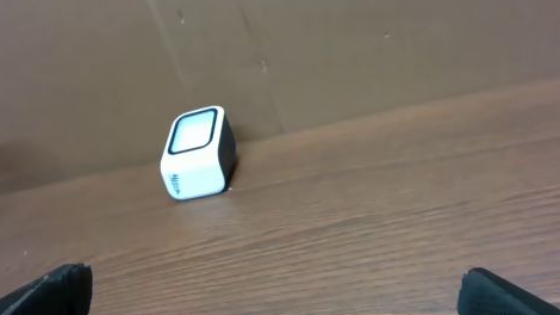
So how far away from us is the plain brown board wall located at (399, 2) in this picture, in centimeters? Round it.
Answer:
52 cm, roughly.
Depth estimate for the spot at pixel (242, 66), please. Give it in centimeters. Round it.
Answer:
Maybe 61 cm.
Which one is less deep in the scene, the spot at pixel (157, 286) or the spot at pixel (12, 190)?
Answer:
The spot at pixel (157, 286) is in front.
